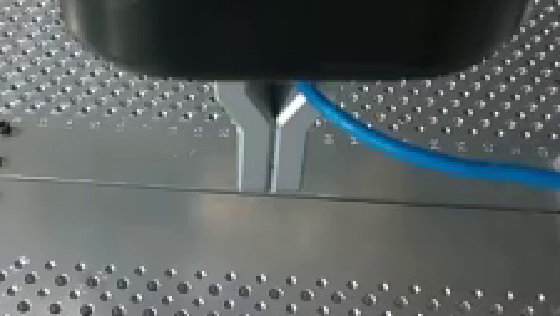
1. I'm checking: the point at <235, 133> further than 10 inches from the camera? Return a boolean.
True
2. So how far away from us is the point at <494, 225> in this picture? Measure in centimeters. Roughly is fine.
54 centimeters or so.
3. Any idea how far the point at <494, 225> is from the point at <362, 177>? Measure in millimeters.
roughly 95 millimeters
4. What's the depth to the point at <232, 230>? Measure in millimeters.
521 millimeters or so.
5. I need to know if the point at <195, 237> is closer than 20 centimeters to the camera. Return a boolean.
False
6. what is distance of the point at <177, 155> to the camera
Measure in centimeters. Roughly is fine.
I'd say 56 centimeters.
